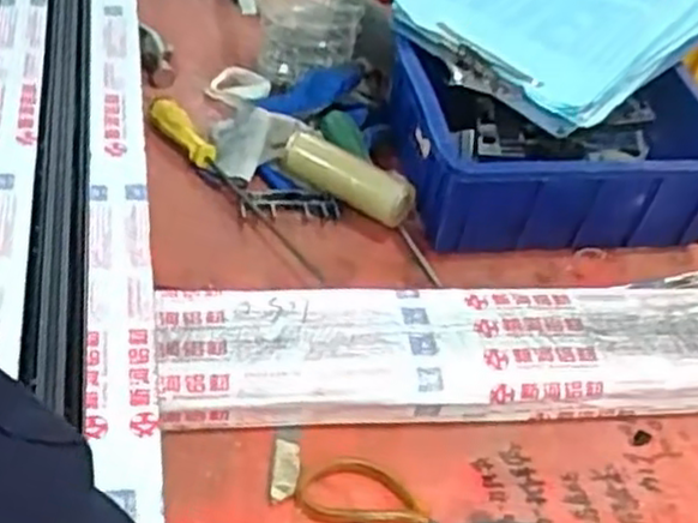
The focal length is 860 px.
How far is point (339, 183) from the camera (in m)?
0.78
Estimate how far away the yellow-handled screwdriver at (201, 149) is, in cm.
82.5
